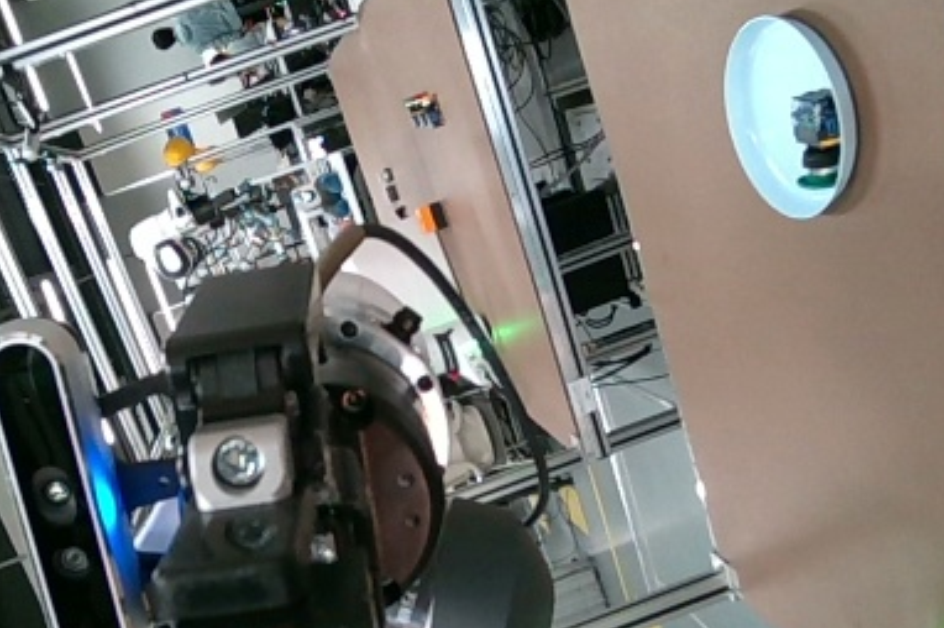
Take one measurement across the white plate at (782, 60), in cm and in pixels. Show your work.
Real size ≈ 17.8 cm
Opposite edges: (775, 17), (808, 215)
Size in pixels = √((808 - 775)² + (215 - 17)²) = 201 px
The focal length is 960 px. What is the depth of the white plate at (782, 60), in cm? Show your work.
Depth = focal length · real size / size in pixels = 960 · 17.8 / 201 = 85.0 cm
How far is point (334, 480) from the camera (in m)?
0.165
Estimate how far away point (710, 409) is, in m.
1.322
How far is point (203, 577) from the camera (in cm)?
13.1
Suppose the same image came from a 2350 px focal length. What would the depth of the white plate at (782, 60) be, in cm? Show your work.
Depth = focal length · real size / size in pixels = 2350 · 17.8 / 201 = 208.1 cm
